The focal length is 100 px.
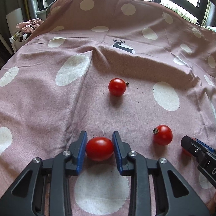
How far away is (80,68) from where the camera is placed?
0.467 ft

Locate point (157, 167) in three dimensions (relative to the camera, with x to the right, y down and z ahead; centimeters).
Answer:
(4.2, 4.8, 6.7)

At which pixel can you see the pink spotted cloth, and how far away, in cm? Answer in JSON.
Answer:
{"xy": [37, 103], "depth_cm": 12.9}

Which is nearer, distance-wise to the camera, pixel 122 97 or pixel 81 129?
pixel 81 129

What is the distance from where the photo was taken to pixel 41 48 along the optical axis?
0.708 ft

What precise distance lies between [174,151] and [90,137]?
0.416ft

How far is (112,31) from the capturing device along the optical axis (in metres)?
0.301

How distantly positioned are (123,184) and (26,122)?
0.519 feet

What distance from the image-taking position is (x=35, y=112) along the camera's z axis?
122mm

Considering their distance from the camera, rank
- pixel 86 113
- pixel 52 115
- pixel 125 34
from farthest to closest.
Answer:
1. pixel 125 34
2. pixel 86 113
3. pixel 52 115

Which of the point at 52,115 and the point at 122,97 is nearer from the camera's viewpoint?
the point at 52,115

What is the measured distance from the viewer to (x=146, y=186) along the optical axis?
45mm

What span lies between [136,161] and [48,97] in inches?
5.30

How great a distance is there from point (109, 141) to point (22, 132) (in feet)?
0.414

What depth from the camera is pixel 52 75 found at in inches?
6.20

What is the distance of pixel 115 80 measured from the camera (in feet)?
0.476

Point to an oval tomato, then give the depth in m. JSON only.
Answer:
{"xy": [100, 148], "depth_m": 0.094}

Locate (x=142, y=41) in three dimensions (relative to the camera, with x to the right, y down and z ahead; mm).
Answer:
(120, -227, 279)

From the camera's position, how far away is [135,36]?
0.928 feet
